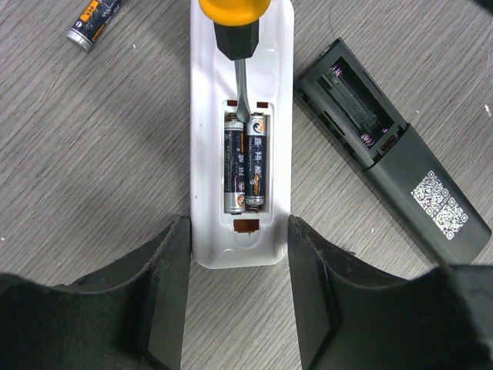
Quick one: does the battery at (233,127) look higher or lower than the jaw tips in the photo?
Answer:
higher
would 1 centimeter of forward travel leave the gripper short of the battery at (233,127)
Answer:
yes
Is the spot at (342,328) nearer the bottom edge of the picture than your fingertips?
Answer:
yes
